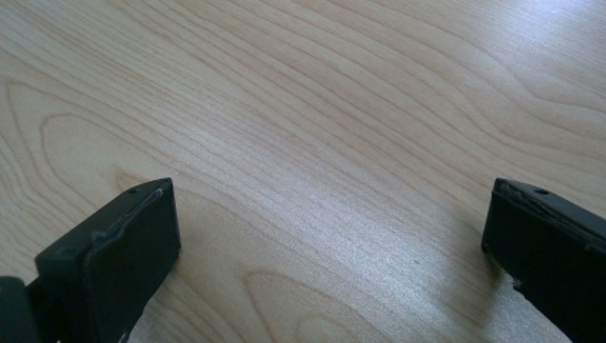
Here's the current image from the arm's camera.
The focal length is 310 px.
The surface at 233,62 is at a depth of 0.13 metres.
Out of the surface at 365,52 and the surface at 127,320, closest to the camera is the surface at 127,320.
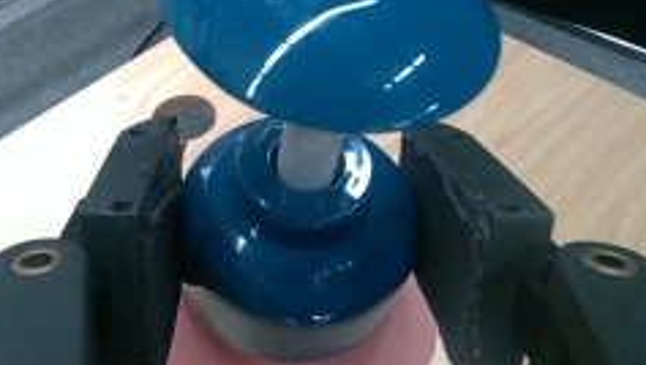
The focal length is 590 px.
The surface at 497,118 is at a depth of 0.45 metres.
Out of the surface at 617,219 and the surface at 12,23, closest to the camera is the surface at 617,219.
